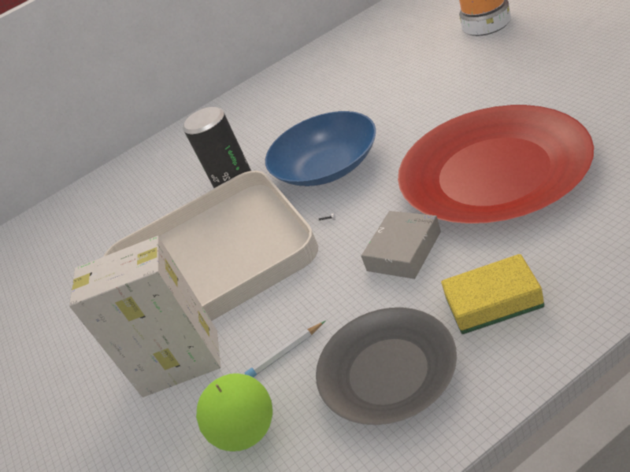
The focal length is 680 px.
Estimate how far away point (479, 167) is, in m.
0.91
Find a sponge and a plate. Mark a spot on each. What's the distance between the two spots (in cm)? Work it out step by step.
Sponge: at (493, 293), depth ≈ 70.8 cm
Plate: at (386, 366), depth ≈ 71.6 cm
Gap across the image ≈ 13.4 cm
Depth gap = 71.6 - 70.8 = 0.8 cm
Distance = √(gap across the image² + depth gap²) = √(13.4² + 0.8²) = 13.4 cm
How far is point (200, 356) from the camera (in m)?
0.78
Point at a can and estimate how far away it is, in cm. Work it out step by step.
Pixel: (215, 145)
Edge pixels: (198, 111), (232, 178)
Span in the image = √((232 - 198)² + (178 - 111)²) = 75 px
Physical span ≈ 11.1 cm
Distance = focal length · physical span / span in the image = 680 · 11.1 / 75 = 100.6 cm
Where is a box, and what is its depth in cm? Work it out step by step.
Pixel: (402, 244)
Edge pixels: (384, 274), (417, 214)
Span in the image = √((417 - 384)² + (274 - 214)²) = 68 px
Physical span ≈ 8.7 cm
Distance = focal length · physical span / span in the image = 680 · 8.7 / 68 = 87.0 cm
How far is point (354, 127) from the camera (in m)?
1.05
